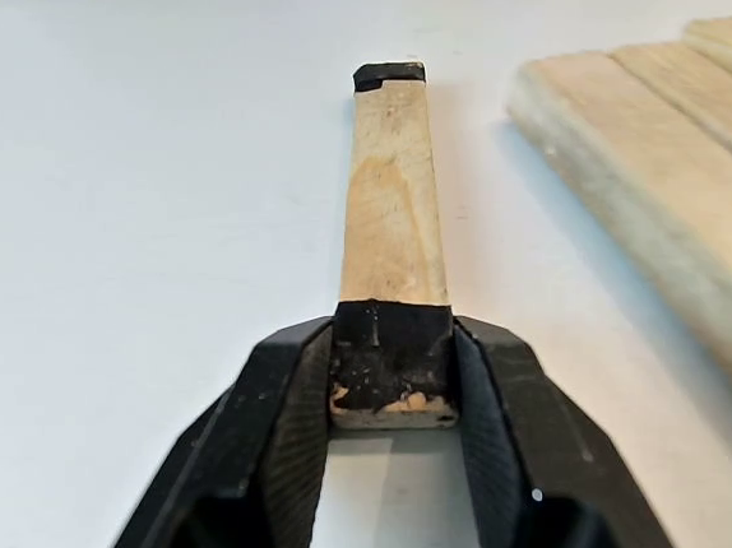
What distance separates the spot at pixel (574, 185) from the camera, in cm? approx. 12.1 cm
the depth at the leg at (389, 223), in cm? approx. 10.9 cm
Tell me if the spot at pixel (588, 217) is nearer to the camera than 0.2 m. yes
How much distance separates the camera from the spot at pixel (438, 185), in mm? approx. 131 mm
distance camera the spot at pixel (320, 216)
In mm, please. approx. 124 mm
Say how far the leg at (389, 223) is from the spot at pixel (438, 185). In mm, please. approx. 32 mm
